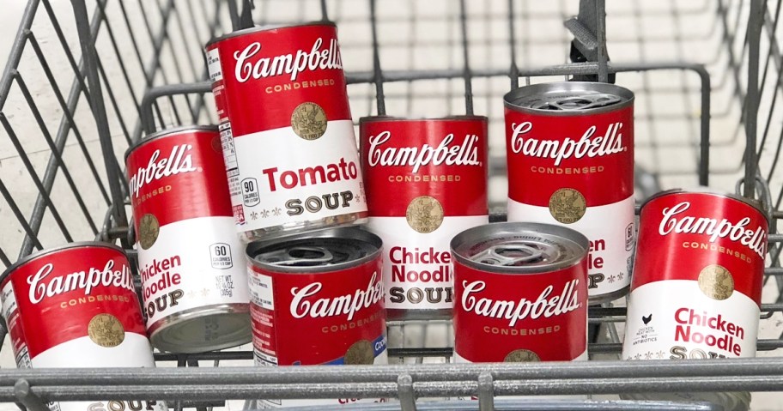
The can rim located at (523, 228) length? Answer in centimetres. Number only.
6.6
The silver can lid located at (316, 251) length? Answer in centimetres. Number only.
6.3
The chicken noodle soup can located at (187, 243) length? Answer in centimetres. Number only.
10.8
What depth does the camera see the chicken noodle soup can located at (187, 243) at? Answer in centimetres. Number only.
65.9
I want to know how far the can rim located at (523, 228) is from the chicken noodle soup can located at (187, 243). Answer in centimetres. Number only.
16.2
